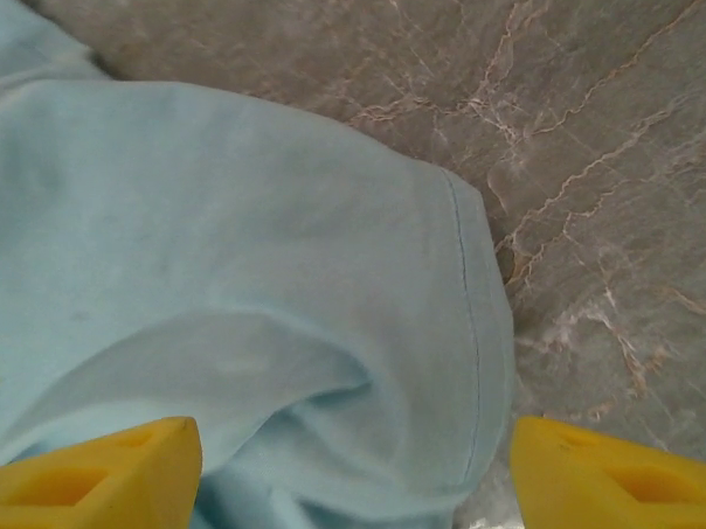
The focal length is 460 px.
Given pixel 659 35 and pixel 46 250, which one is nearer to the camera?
pixel 659 35

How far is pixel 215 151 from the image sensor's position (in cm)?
15.2

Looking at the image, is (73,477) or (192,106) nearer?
(73,477)

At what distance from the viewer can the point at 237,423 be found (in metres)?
0.13

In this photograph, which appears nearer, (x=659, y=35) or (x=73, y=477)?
(x=73, y=477)

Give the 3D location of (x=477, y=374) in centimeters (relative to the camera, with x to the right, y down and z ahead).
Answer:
(3.9, 3.4, 14.2)

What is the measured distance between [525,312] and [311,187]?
0.08 meters

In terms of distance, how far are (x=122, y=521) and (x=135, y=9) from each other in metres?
0.17

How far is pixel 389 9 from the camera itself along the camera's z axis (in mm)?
146

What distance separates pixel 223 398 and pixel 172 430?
0.167 ft

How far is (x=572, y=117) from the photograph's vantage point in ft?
0.45

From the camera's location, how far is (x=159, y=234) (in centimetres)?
15.4

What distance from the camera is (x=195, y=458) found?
0.09 m

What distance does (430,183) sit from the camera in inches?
5.64

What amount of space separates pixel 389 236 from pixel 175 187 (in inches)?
2.88

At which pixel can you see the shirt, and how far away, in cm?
[233, 248], 15.3 cm

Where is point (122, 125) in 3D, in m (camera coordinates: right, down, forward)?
(-0.073, -0.044, 0.145)

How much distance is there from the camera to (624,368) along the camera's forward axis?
0.14m
